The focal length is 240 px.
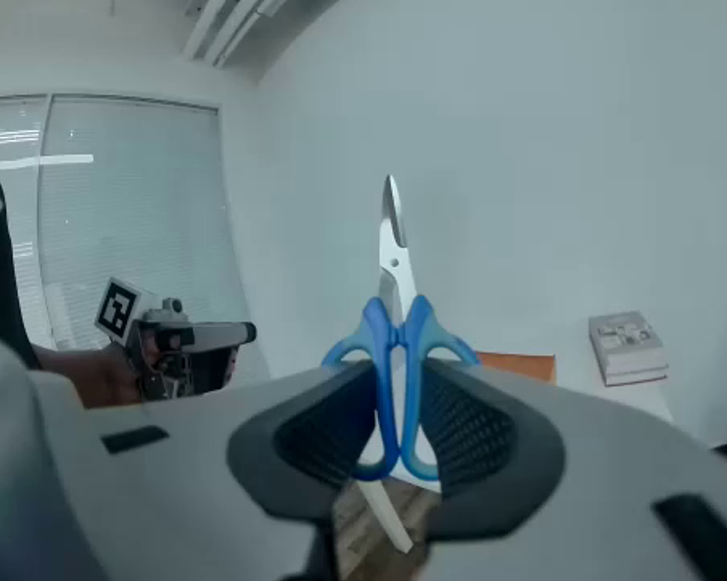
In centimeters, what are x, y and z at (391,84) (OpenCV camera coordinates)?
(9.1, -83.4, 76.7)

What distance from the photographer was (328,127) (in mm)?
1034

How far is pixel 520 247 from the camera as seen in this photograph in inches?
27.10

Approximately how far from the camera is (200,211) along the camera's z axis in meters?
1.235

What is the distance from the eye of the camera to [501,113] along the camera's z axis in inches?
22.52

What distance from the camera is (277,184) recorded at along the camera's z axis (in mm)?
1403

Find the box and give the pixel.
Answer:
[521,367]

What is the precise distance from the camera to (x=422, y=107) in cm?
72.9

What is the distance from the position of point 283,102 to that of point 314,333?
1.429 meters

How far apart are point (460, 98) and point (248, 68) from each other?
5.284 feet

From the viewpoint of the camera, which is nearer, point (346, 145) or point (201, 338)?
point (201, 338)

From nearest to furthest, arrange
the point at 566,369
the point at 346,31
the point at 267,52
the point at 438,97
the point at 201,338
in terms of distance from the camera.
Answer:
1. the point at 201,338
2. the point at 566,369
3. the point at 438,97
4. the point at 346,31
5. the point at 267,52

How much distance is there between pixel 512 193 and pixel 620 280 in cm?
45.4

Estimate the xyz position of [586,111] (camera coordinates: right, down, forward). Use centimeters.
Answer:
(65.2, -50.3, 40.8)

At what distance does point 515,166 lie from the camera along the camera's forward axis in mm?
610

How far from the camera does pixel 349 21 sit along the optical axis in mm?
763

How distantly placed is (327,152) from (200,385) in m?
1.135

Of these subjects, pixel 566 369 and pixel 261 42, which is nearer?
pixel 566 369
